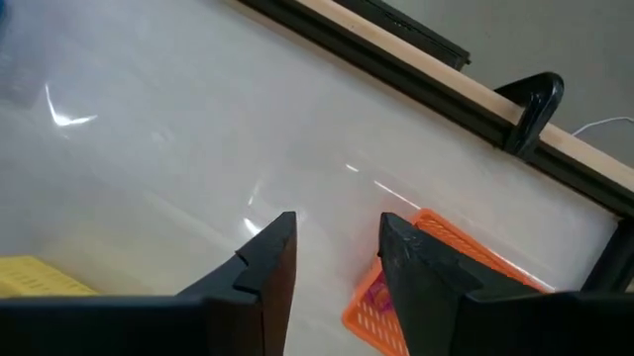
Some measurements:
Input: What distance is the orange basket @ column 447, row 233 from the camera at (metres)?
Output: 0.262 metres
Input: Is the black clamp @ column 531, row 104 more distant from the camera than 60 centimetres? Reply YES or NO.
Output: NO
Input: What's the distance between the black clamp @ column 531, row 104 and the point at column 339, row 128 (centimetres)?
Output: 16.7 centimetres
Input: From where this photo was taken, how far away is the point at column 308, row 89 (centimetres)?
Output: 30.2 centimetres
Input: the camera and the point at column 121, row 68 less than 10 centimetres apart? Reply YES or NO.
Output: NO
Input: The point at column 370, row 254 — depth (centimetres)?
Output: 30.8 centimetres
